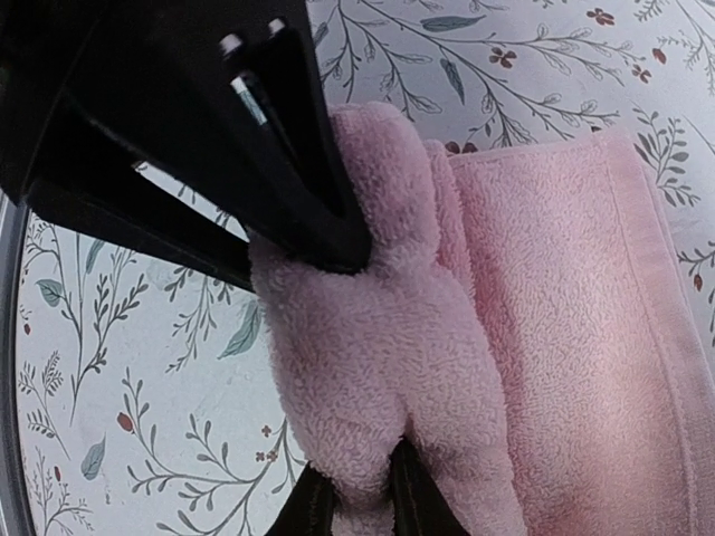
In the end effector's own frame, reaching the pink towel @ (574,429) takes a move of 0.065 m right, 0.001 m up and 0.003 m forward.
